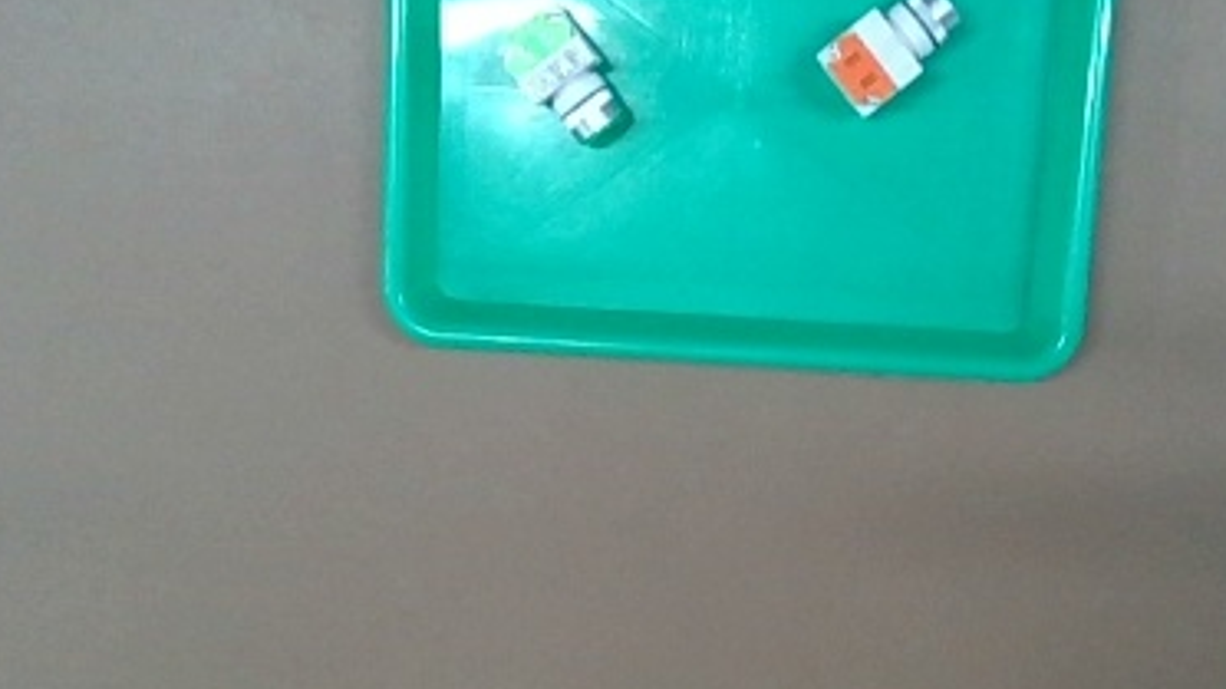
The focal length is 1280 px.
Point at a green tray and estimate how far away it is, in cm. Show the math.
Position in the image: (762, 222)
Edge pixels: (389, 77), (1103, 107)
Span in the image = sqrt((1103 - 389)^2 + (107 - 77)^2) = 715 px
Actual span ≈ 33.8 cm
Depth = focal length * actual span / span in the image = 1280 * 33.8 / 715 = 60.5 cm
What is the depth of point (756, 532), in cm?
65.4
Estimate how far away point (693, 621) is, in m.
0.663
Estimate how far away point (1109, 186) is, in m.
0.619
